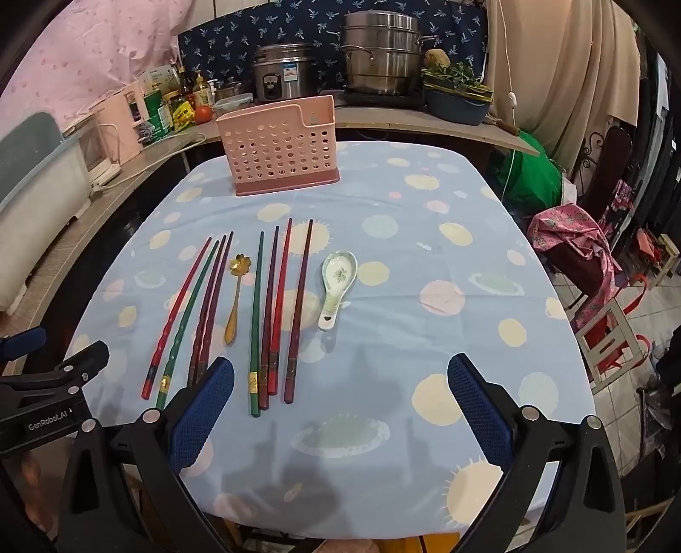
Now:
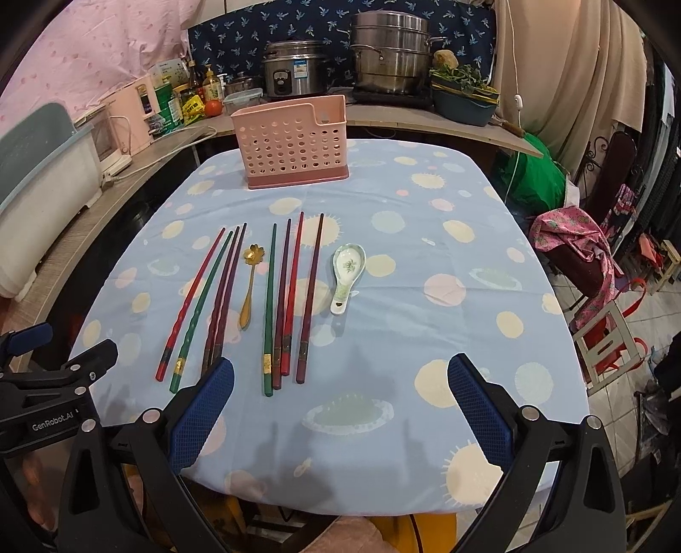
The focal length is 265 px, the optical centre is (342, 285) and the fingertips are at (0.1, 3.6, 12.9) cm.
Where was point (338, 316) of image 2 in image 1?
[326, 331]
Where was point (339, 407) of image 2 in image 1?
[331, 428]
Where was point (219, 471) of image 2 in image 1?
[208, 493]
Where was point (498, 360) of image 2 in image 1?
[500, 370]
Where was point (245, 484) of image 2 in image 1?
[234, 507]
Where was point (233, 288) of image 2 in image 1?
[218, 300]
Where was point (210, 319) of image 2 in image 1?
[195, 334]
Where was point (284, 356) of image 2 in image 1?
[272, 374]
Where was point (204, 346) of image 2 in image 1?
[188, 363]
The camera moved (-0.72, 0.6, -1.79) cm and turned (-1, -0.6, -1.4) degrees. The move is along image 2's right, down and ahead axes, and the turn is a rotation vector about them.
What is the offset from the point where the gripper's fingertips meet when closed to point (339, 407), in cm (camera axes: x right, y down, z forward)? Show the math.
In image 1: (331, 428)
Lens distortion: too large to triangulate
Depth ≈ 20.6 cm
Right of the camera ≈ -0.2 cm
Down from the camera ≈ 10.3 cm
From the fingertips = (right, down, depth) − fingertips = (-0.2, 10.3, 20.6) − (0.1, 3.6, 12.9) = (-0.3, 6.7, 7.7) cm
Would the fingertips close on that exact spot? no
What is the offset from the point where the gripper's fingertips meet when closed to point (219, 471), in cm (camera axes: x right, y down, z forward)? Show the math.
In image 1: (208, 493)
Lens distortion: too large to triangulate
Depth ≈ 16.5 cm
Right of the camera ≈ -10.4 cm
Down from the camera ≈ 15.8 cm
From the fingertips = (right, down, depth) − fingertips = (-10.4, 15.8, 16.5) − (0.1, 3.6, 12.9) = (-10.5, 12.2, 3.6) cm
Would the fingertips close on that exact spot? no
